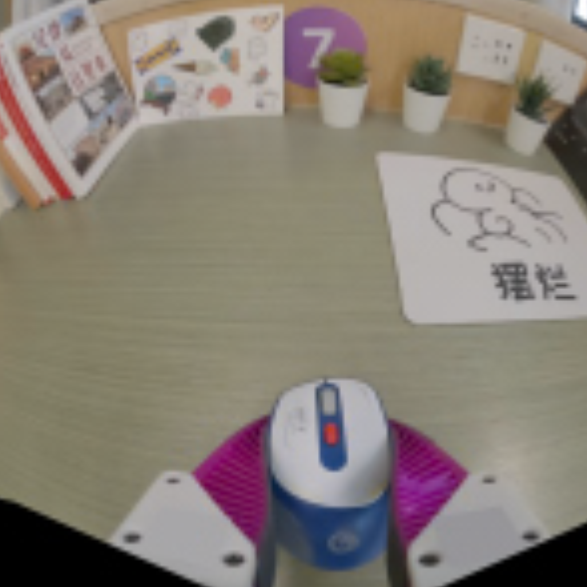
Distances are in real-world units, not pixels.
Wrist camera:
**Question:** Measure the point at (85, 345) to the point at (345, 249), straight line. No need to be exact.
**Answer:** 22 centimetres.

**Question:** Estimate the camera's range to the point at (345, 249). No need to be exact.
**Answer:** 28 centimetres.

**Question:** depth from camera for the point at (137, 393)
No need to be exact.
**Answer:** 22 centimetres.

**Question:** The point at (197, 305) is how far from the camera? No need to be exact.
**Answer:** 25 centimetres.

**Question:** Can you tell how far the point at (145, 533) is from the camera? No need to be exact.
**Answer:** 7 centimetres.

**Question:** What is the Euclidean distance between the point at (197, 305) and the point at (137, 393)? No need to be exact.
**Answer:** 8 centimetres.

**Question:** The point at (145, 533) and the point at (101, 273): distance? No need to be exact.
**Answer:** 26 centimetres.

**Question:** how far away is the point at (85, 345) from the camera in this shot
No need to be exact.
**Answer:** 24 centimetres.

